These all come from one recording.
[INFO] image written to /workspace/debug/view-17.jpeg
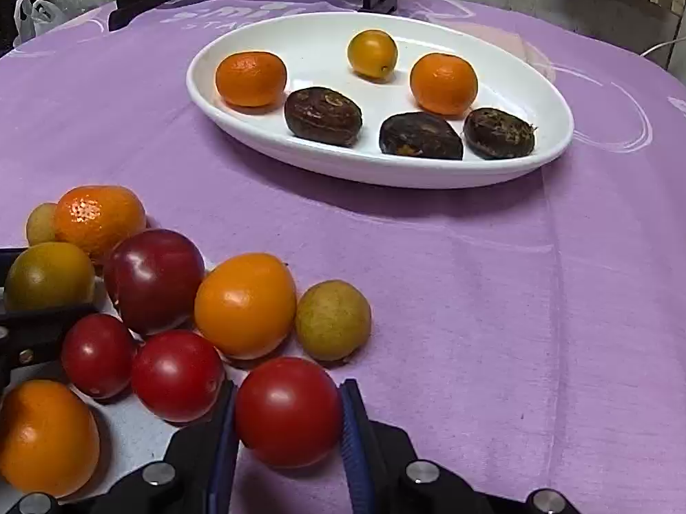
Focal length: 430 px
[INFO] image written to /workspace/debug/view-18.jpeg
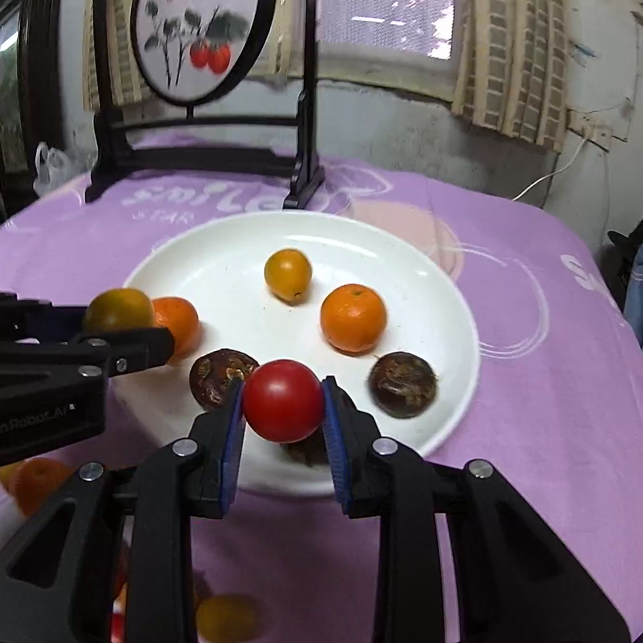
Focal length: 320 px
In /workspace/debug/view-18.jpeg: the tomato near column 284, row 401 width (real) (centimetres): 2.7
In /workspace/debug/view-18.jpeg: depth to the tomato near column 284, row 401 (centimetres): 9.8
